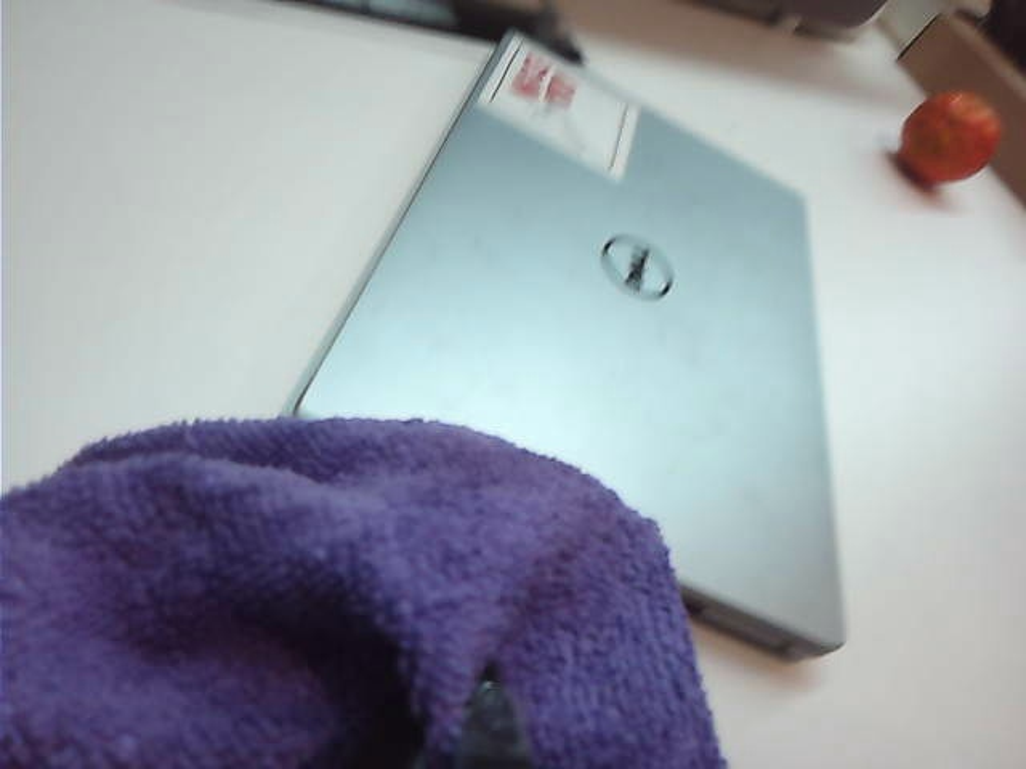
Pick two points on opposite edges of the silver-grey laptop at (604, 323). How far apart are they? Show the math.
Real span ≈ 22.1 cm
Edge pixels: (402, 221), (825, 436)
Span in the image = sqrt((825 - 402)^2 + (436 - 221)^2) = 475 px
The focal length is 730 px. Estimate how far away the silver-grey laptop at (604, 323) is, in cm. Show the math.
Distance from the camera = focal length * real span / span in the image = 730 * 22.1 / 475 = 34.0 cm
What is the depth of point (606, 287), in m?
0.35
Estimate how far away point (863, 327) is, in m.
0.47
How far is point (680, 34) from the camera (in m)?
0.63
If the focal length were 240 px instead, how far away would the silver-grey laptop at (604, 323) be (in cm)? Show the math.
Distance from the camera = focal length * real span / span in the image = 240 * 22.1 / 475 = 11.2 cm
